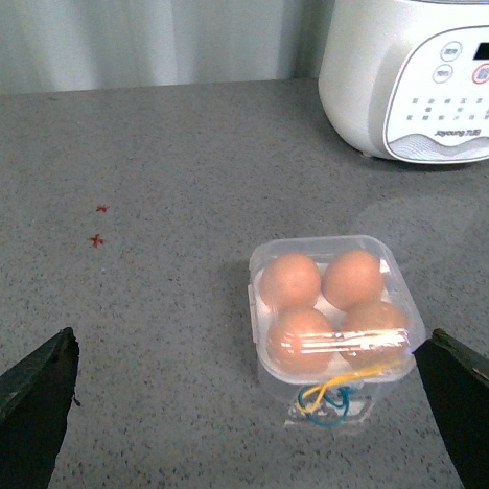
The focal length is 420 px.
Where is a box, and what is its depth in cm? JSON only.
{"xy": [364, 359], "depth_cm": 24.7}
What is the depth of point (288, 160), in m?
0.482
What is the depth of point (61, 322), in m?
0.323
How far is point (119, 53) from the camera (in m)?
0.601
